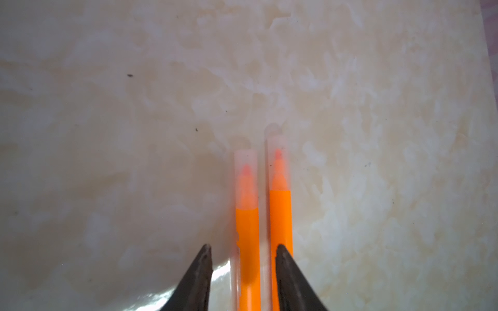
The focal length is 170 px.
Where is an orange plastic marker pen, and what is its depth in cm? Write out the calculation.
Position in the image: (246, 157)
Opposite edges: (236, 230), (258, 230)
Size in the image = 258 − 236 = 22 px
Physical size ≈ 1.5 cm
Distance = focal length × physical size ÷ size in the image = 170 × 1.5 ÷ 22 = 11.6 cm
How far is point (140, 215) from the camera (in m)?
0.101
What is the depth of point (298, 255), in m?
0.137
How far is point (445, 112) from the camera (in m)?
0.218
